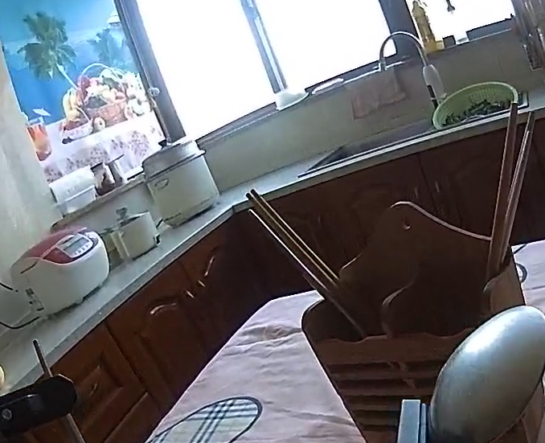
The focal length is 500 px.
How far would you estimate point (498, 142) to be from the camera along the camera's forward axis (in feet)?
4.05

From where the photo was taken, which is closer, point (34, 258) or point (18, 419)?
point (18, 419)

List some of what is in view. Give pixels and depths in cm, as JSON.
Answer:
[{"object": "holder", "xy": [407, 346], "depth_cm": 28.8}, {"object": "metal spoon", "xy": [491, 386], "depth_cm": 8.7}]

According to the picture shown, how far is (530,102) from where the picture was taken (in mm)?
1269

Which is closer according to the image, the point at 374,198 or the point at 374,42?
the point at 374,198

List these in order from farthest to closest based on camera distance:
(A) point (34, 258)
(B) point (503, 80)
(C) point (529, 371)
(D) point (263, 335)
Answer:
(B) point (503, 80)
(A) point (34, 258)
(D) point (263, 335)
(C) point (529, 371)

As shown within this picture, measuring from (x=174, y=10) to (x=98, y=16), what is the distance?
385 millimetres

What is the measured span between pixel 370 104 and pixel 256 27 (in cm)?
67.1

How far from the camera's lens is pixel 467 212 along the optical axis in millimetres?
1331

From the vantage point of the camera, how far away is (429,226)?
31.5 cm

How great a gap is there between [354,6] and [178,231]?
112.7 cm

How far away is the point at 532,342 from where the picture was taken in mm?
91

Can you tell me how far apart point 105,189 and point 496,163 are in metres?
1.46

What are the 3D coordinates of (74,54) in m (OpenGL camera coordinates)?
(-0.949, 0.760, -2.056)

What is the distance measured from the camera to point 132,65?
2.37m

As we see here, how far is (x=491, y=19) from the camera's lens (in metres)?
1.66

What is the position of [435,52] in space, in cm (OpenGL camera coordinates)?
(56.1, 63.7, -168.7)

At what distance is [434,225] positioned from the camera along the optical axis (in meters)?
0.31
